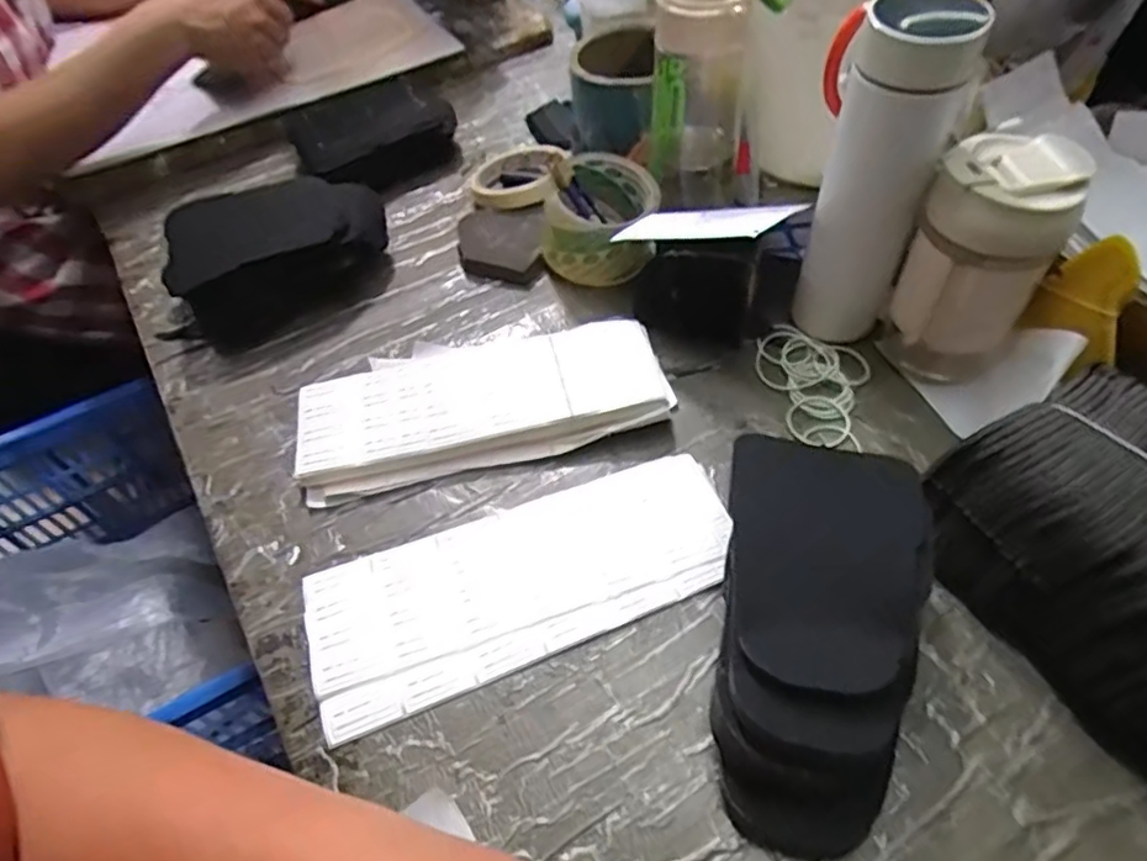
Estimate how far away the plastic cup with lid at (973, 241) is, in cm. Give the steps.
Edges: (1034, 135), (935, 382)
Real span: about 17.3 cm
Apparent span = sqrt((1034 - 935)^2 + (382 - 135)^2) = 266 px
Focal length: about 720 px
Depth = focal length * real span / apparent span = 720 * 17.3 / 266 = 46.8 cm
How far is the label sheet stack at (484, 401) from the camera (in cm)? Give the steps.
Edges: (296, 451), (662, 369)
Real span: about 27.1 cm
Apparent span = sqrt((662 - 296)^2 + (451 - 369)^2) = 375 px
Depth = focal length * real span / apparent span = 720 * 27.1 / 375 = 52.0 cm
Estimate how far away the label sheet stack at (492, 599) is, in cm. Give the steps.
Edges: (311, 667), (723, 503)
Real span: about 27.5 cm
Apparent span = sqrt((723 - 311)^2 + (667 - 503)^2) = 443 px
Depth = focal length * real span / apparent span = 720 * 27.5 / 443 = 44.7 cm
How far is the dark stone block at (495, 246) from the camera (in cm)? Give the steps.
Edges: (457, 245), (541, 245)
Real span: about 7.3 cm
Apparent span = 541 - 457 = 84 px
Depth = focal length * real span / apparent span = 720 * 7.3 / 84 = 62.6 cm
